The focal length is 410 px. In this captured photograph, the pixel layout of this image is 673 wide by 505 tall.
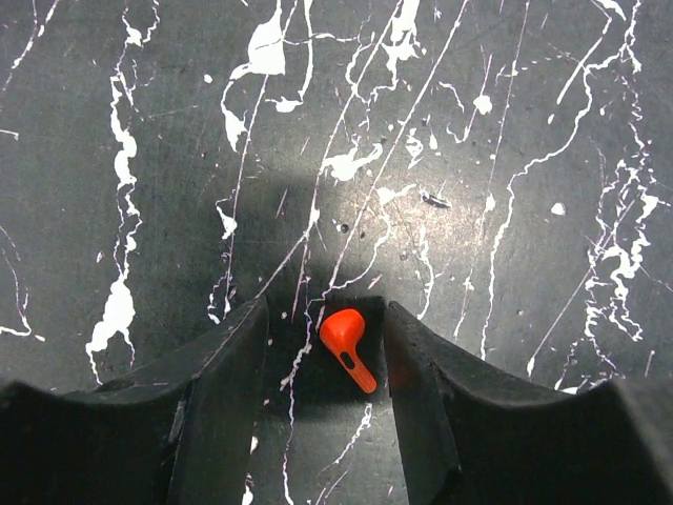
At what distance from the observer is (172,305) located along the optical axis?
5.86 inches

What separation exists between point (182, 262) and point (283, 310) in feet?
0.13

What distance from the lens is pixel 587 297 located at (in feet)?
0.52

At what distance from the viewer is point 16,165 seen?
5.57 inches

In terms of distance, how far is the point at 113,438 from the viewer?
1.94 inches

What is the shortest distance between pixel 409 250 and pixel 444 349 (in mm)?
63

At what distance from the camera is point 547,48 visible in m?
0.15

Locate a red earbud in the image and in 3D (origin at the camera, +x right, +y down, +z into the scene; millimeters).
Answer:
(343, 337), at (5, 28, 140)

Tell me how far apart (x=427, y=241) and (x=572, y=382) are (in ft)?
0.27

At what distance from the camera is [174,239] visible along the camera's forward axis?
147 millimetres

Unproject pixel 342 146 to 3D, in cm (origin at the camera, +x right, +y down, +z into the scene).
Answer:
(0.5, -3.9, 14.8)

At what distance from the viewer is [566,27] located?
14.9 cm

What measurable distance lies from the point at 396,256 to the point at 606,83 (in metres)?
0.10

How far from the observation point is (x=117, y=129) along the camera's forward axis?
14.3 cm

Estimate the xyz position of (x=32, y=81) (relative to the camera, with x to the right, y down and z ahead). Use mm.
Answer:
(-102, -59, 139)
